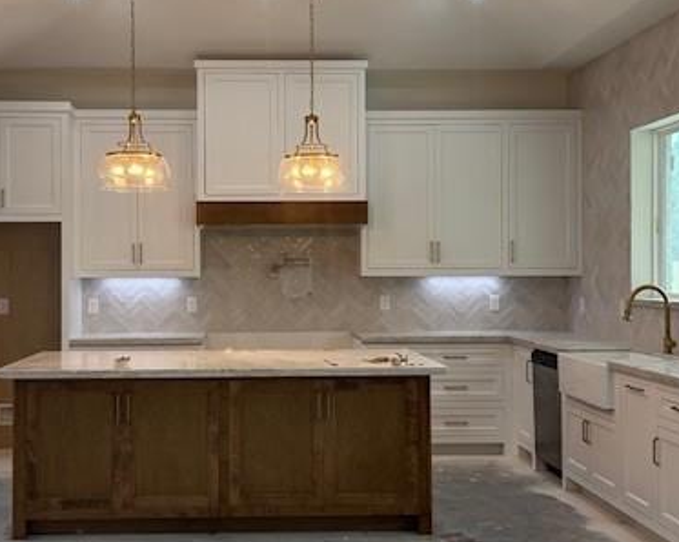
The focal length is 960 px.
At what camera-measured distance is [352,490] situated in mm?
4882

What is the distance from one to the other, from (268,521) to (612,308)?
9.81 feet

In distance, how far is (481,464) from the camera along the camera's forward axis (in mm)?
6769

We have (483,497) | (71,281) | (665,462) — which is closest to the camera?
(665,462)

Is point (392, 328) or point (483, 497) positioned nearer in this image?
point (483, 497)

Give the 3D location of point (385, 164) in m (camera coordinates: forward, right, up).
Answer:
(7.12, 0.33, 0.79)

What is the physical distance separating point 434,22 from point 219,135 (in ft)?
5.69

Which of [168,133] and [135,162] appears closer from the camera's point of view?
[135,162]

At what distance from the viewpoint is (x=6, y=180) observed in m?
6.70

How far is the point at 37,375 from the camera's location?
4542 millimetres

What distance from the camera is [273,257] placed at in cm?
735

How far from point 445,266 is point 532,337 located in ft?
2.72

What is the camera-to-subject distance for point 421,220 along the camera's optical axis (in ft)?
23.5

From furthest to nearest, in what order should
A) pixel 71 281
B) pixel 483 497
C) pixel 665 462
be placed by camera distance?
pixel 71 281, pixel 483 497, pixel 665 462

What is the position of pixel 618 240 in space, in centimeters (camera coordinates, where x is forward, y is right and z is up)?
(656, 186, 20)

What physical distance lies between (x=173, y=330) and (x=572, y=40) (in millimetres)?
3529

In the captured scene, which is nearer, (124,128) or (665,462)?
(665,462)

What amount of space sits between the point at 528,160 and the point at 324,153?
2.89 meters

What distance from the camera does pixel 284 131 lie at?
6.90m

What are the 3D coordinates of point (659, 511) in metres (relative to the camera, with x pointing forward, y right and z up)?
(4.62, 1.51, -1.14)

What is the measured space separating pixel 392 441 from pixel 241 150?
2.78 m

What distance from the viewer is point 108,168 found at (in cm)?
467

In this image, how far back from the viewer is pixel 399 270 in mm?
7124
